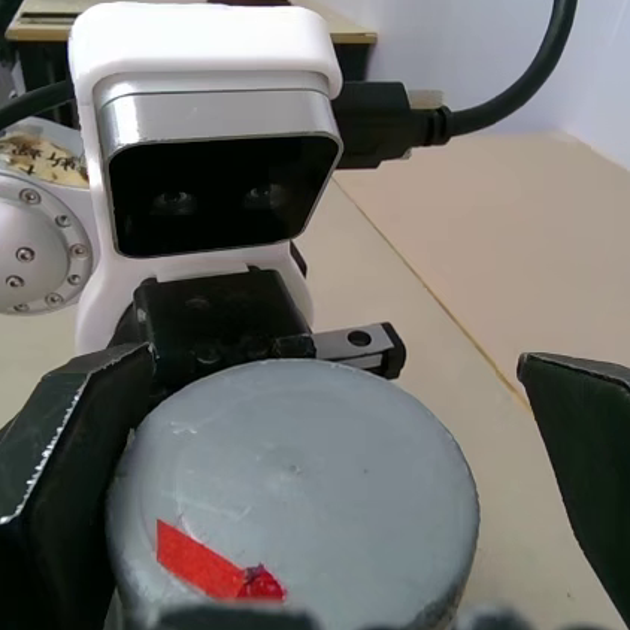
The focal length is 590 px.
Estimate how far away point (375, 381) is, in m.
0.095
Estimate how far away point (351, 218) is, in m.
0.561
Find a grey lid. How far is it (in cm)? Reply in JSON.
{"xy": [291, 491], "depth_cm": 7.6}
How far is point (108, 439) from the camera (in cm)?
7.7
